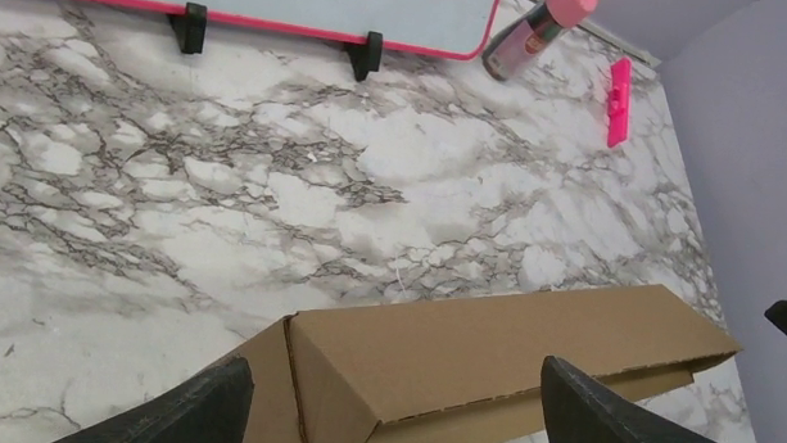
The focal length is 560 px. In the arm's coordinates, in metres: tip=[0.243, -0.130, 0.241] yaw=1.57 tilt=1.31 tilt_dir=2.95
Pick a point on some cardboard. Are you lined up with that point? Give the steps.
Cardboard: pixel (394, 384)
Spot straight below the gripper: (272, 412)
Error right in the image ≈ 0.027 m
Error up in the image ≈ 0.006 m
Image right, in the arm's axes = (cos(yaw), sin(yaw)) = (cos(1.57), sin(1.57)) = (0.001, 1.000)
Image up, in the arm's axes = (-sin(yaw), cos(yaw)) = (-1.000, 0.001)
Move = error right × image right + error up × image up = 0.027 × (0.001, 1.000) + 0.006 × (-1.000, 0.001) = (-0.006, 0.027) m
New position = tip + move = (0.243, -0.130) + (-0.006, 0.027) = (0.237, -0.103) m
Distance to move = √((-0.006)² + 0.027²) = 0.028 m
Lined up (within 0.02 m)? 0.028 ≥ 0.02, so no
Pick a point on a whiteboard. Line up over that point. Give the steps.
Whiteboard: pixel (429, 18)
Spot straight below the gripper: (272, 412)
Error right in the image ≈ 0.147 m
Error up in the image ≈ 0.376 m
Image right, in the arm's axes = (cos(yaw), sin(yaw)) = (cos(1.57), sin(1.57)) = (0.001, 1.000)
Image up, in the arm's axes = (-sin(yaw), cos(yaw)) = (-1.000, 0.001)
Move = error right × image right + error up × image up = 0.147 × (0.001, 1.000) + 0.376 × (-1.000, 0.001) = (-0.376, 0.147) m
New position = tip + move = (0.243, -0.130) + (-0.376, 0.147) = (-0.133, 0.017) m
Distance to move = √((-0.376)² + 0.147²) = 0.404 m
Already lined up (within 0.02 m)? 0.404 ≥ 0.02, so no
